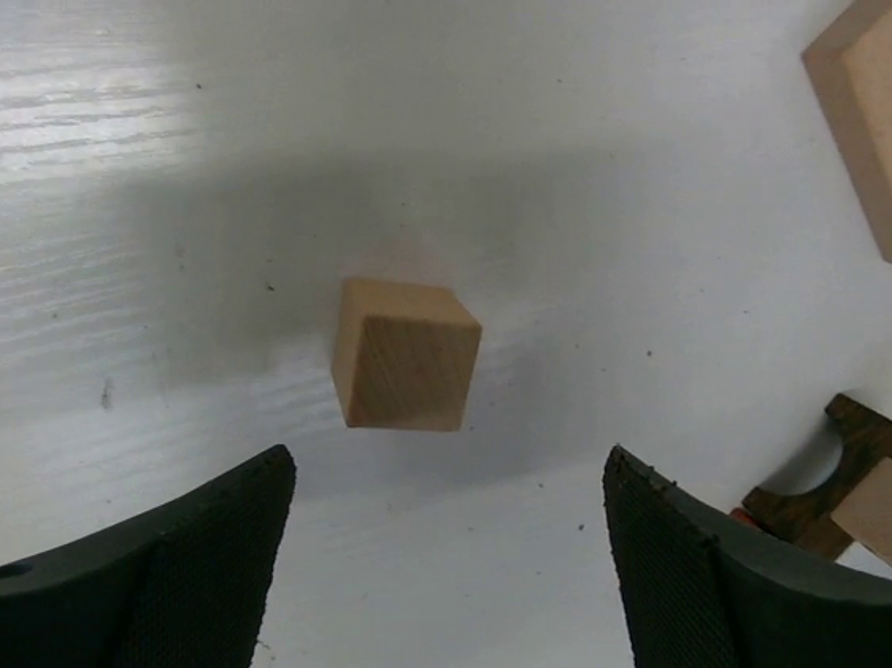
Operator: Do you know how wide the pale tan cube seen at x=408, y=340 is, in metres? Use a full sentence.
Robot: The true width of the pale tan cube seen at x=408, y=340 is 0.037 metres.
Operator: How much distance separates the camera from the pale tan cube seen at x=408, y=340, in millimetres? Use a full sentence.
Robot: The distance from the camera to the pale tan cube seen at x=408, y=340 is 147 millimetres.
